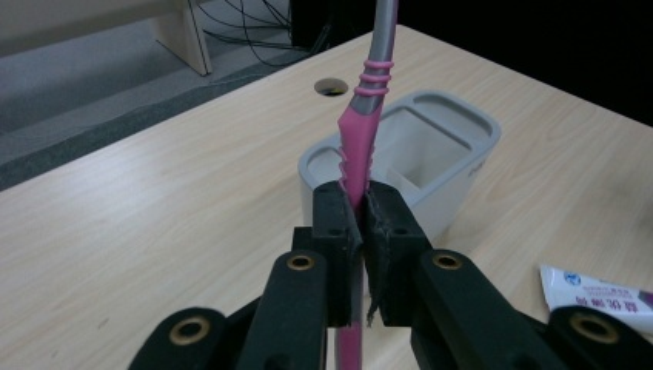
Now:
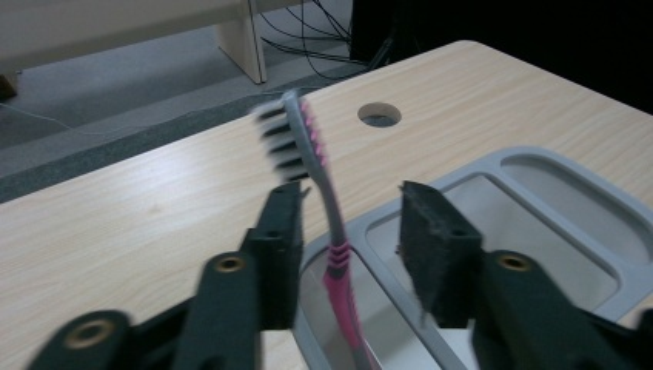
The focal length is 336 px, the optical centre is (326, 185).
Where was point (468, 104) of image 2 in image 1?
[399, 74]
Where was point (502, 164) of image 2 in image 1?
[415, 101]
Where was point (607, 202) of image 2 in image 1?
[471, 116]
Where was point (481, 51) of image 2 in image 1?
[406, 32]
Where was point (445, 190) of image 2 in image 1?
[382, 117]
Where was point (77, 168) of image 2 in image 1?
[21, 174]
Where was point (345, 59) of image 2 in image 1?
[287, 46]
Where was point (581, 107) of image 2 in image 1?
[479, 72]
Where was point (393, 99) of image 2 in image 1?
[341, 74]
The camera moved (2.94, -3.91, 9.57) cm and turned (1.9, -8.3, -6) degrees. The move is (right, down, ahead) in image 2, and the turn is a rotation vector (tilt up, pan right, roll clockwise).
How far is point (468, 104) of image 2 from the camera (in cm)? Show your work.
Match in image 1: (399, 74)
Lens distortion: small
With the camera's turn undone = (399, 74) rotated by (-1.9, 8.3, 6) degrees = (462, 93)
Parallax in y = 93 - 104 = -11 px
Pixels from centre = 93 - 185 = -92 px
Depth = (focal length * move down - pixels from centre * move ahead) / parallax = (336 * (-3.91) - (-92) * 9.57) / (-11) = (-1313.76 - (-880.44)) / (-11) = -433.32 / (-11) = 39.4 cm
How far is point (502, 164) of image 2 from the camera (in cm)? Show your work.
Match in image 1: (415, 101)
Lens distortion: small
With the camera's turn undone = (415, 101) rotated by (-1.9, 8.3, 6) degrees = (477, 121)
Parallax in y = 121 - 164 = -43 px
Pixels from centre = 121 - 185 = -64 px
Depth = (focal length * move down - pixels from centre * move ahead) / parallax = (336 * (-3.91) - (-64) * 9.57) / (-43) = (-1313.76 - (-612.48)) / (-43) = -701.28 / (-43) = 16.3 cm
